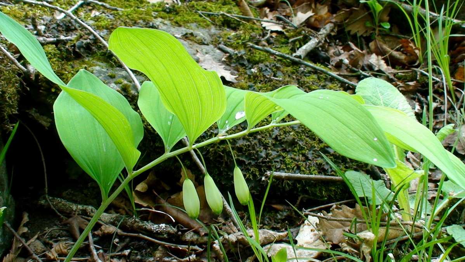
1. How far away does the surface at (342, 142) sit from the point where this was shot, in inches? Leave out the unit.
6.8
2. How far away does the dry stick at (302, 63) sit from the point where this was shot, in inches? Leave out the unit.
19.0
3. How far away does the decaying wood at (114, 219) sit from the point where this was shot, in inches? Leave out the unit.
12.6
